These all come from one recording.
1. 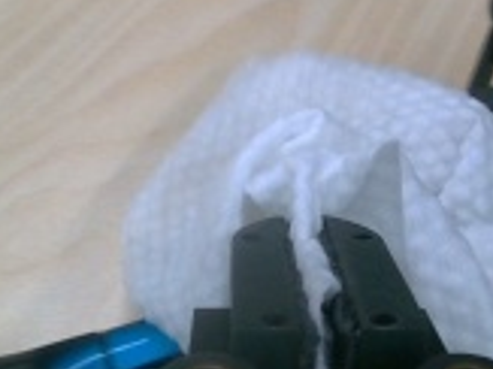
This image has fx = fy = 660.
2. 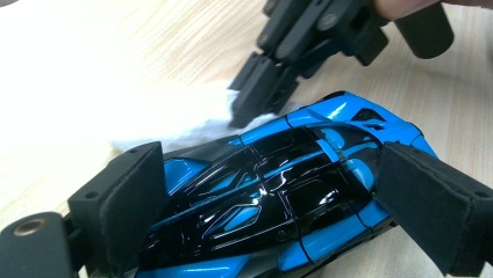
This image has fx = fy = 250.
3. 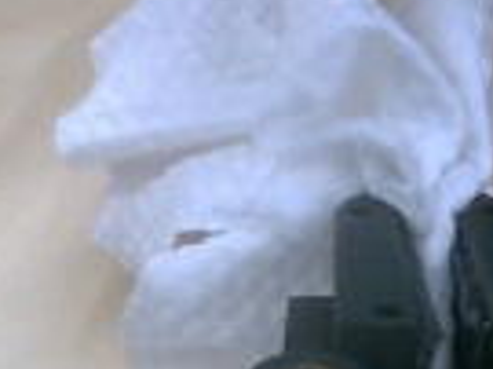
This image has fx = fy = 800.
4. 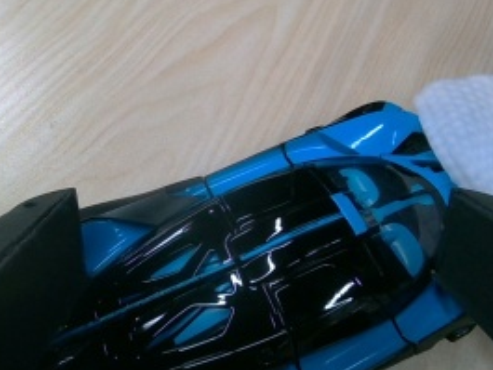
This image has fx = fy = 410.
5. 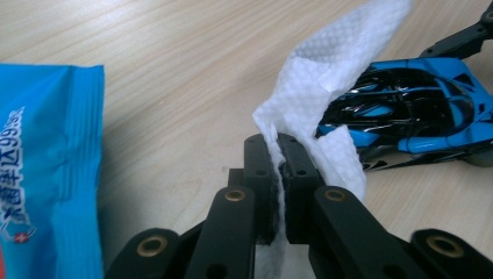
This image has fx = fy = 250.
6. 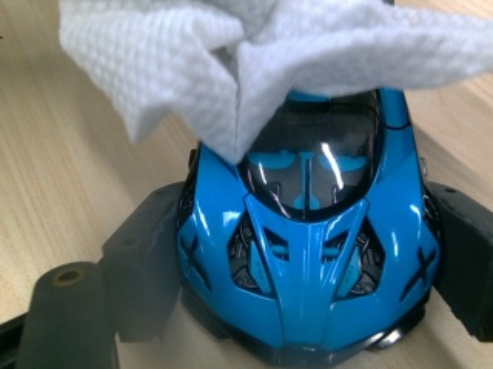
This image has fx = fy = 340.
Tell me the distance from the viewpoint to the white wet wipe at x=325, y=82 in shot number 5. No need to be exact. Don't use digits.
Eleven centimetres

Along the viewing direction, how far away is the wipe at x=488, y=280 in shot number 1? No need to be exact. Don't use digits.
Nine centimetres

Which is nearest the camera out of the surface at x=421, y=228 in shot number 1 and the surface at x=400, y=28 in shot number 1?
The surface at x=421, y=228 in shot number 1

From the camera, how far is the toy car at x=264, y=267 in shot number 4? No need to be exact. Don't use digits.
Nine centimetres

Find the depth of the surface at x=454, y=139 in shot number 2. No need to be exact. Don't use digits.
Fourteen centimetres

